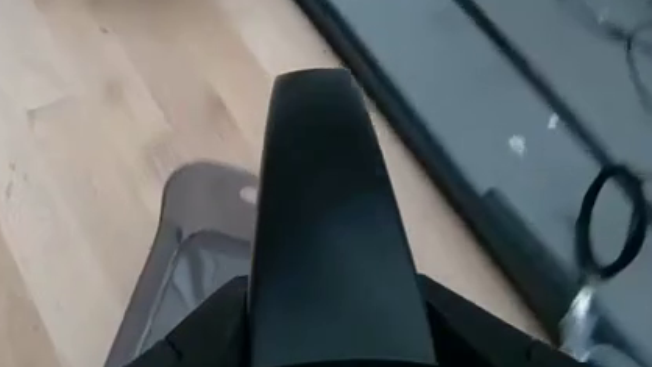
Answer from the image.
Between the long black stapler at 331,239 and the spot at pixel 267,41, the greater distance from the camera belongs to the spot at pixel 267,41.
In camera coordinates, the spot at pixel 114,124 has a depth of 0.376m.
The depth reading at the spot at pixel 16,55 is 0.383m.
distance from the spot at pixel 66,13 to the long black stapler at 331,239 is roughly 0.414m
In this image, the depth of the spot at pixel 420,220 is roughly 0.400m.
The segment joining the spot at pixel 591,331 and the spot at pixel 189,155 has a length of 0.311m.
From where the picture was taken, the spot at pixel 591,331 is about 0.355m away.
